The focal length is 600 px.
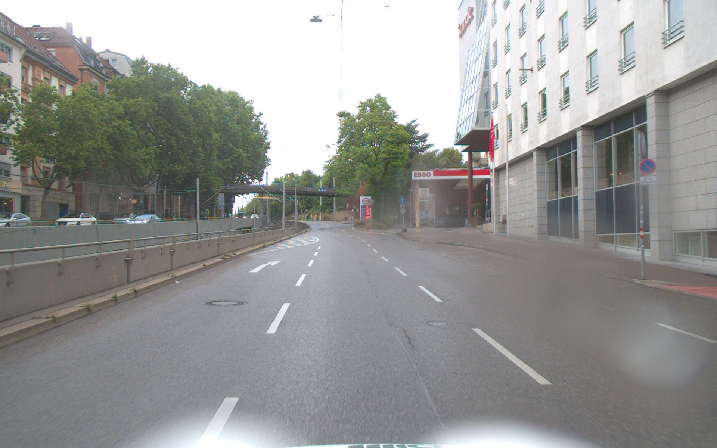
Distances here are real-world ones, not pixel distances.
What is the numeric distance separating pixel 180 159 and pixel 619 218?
60.5m

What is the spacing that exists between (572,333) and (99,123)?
55675mm

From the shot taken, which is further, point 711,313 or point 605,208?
point 605,208

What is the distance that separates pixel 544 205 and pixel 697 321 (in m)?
25.1

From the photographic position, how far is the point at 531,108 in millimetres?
34965

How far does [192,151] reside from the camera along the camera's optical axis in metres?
76.5

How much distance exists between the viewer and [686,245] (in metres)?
21.3

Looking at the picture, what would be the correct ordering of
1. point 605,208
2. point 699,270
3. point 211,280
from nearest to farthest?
point 211,280, point 699,270, point 605,208

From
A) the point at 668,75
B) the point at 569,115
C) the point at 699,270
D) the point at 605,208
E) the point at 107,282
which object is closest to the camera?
the point at 107,282

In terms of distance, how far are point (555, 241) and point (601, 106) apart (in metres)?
8.31

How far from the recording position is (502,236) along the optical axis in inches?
1434

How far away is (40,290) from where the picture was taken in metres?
9.00

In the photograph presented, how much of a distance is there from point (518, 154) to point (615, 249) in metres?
13.2

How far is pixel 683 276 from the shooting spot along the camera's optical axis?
16344 mm

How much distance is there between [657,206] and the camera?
842 inches

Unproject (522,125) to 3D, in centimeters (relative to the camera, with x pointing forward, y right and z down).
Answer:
(3677, 965, -553)

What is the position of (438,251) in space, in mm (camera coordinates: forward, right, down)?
(30485, 3739, 1504)

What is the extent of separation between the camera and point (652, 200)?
71.4 ft

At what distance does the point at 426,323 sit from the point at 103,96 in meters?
69.2

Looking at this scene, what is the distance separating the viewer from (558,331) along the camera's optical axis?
28.3 ft

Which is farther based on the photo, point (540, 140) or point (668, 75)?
point (540, 140)

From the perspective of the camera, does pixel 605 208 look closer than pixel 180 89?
Yes

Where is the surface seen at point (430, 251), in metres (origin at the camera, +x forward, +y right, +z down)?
(30.67, 3.33, 1.52)
